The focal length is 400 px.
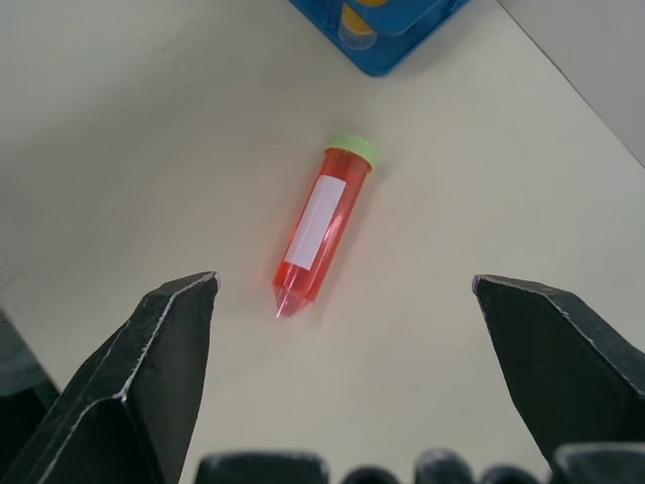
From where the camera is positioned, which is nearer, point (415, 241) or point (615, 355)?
point (615, 355)

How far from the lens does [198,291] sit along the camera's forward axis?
0.285ft

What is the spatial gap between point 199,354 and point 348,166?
17.9 centimetres

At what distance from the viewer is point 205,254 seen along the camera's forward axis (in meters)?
0.250

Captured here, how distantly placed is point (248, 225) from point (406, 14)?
0.160m

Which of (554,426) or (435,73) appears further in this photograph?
(435,73)

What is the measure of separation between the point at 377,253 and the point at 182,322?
19.5 cm

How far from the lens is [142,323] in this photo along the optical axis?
69 millimetres

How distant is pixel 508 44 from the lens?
30.2 centimetres

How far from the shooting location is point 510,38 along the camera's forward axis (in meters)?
0.303

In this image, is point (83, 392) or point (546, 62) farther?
point (546, 62)

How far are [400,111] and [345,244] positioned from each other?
10.5cm

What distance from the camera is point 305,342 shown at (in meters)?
0.247

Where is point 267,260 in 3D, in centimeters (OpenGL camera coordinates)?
(-3.2, -1.2, -25.3)

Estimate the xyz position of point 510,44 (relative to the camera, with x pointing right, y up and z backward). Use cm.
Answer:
(14.9, 15.2, -30.2)

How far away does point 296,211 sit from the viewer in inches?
10.19

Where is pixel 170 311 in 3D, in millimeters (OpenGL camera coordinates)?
(-27, -13, -72)

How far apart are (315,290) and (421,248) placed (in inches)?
3.05

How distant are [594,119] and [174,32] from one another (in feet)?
1.039

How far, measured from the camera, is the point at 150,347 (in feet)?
0.209

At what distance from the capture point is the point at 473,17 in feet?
0.990
